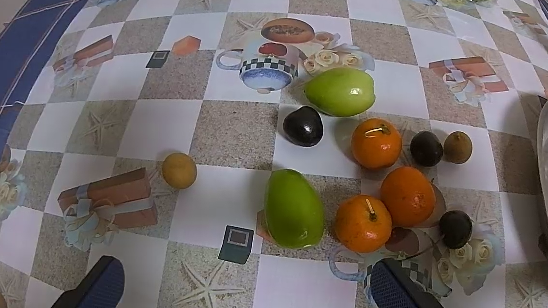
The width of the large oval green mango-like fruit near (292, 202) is 3.4 centimetres.
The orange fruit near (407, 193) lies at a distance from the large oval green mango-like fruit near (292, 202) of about 7.3 centimetres.
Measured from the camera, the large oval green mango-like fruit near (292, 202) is 16.9 centimetres away.
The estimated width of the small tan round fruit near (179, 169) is 2.4 centimetres.
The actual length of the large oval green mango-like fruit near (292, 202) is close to 4.8 centimetres.
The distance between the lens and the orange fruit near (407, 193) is 16.3 centimetres.
